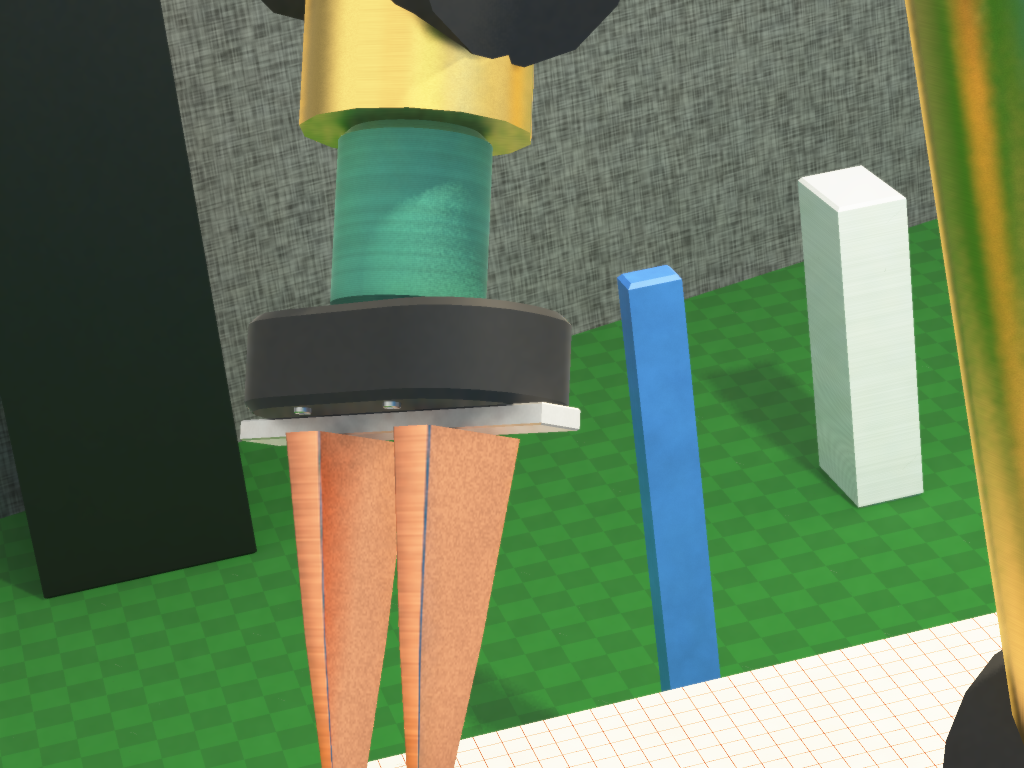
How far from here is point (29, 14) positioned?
2780 millimetres

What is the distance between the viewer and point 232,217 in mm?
3298

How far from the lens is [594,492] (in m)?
3.131

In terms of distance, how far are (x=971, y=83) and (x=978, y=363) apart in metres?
0.103

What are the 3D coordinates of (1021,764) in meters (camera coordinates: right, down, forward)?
(0.182, 0.136, 0.905)

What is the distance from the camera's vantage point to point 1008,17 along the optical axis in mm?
752

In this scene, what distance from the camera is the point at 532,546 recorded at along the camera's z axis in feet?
9.894

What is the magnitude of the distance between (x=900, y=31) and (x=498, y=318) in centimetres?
316.3

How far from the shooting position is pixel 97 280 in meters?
2.908

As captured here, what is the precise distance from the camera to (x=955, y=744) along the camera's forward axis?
926mm

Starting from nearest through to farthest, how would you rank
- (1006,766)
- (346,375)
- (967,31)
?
(346,375)
(967,31)
(1006,766)

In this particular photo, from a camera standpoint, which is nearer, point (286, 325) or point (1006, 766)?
point (286, 325)

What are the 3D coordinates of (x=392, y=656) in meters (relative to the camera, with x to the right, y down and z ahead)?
(-0.133, 0.303, 2.808)

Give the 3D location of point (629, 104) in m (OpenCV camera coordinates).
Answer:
(0.165, -0.392, 3.542)

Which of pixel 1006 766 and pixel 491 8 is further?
pixel 1006 766

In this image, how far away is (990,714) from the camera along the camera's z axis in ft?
3.018

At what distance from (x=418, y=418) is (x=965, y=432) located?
254.7 cm

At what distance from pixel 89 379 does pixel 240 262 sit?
427 millimetres

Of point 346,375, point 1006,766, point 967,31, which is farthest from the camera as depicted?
point 1006,766

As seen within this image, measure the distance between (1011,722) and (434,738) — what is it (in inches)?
12.23

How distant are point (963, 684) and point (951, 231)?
458 millimetres

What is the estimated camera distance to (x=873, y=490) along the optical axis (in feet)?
9.836

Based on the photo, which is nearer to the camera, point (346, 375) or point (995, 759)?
point (346, 375)
